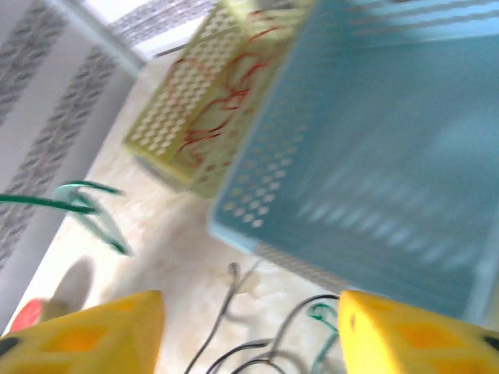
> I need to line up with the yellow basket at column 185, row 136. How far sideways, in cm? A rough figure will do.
Left: 10 cm
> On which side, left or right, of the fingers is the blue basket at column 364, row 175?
Right
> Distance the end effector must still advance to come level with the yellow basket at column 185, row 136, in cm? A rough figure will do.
42 cm
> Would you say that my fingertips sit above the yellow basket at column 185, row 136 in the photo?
No
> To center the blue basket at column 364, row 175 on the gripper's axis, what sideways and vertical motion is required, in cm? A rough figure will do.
Right: 11 cm, down: 5 cm
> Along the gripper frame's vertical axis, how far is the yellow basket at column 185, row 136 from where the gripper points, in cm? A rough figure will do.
Down: 7 cm
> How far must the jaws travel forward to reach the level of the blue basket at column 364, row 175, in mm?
208 mm
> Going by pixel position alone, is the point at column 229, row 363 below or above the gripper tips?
Below
